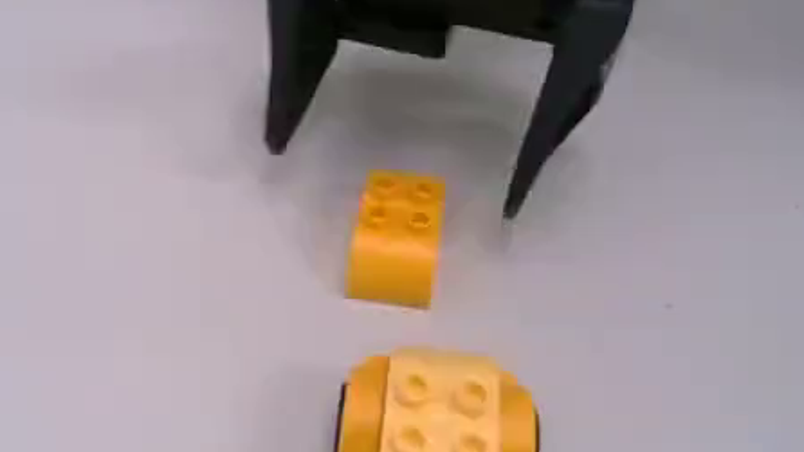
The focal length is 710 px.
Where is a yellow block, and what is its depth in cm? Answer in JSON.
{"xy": [393, 258], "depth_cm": 25.6}
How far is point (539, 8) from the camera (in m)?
0.261
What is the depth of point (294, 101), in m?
0.279
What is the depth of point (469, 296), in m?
0.268
